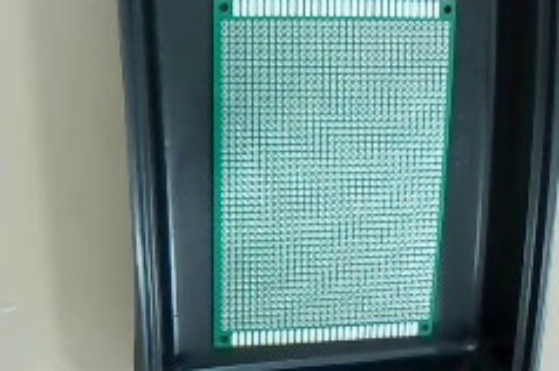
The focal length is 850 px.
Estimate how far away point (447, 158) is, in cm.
27.4
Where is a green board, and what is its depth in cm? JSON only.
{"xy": [332, 85], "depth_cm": 26.4}
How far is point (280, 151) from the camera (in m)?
0.27
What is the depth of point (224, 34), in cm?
25.6
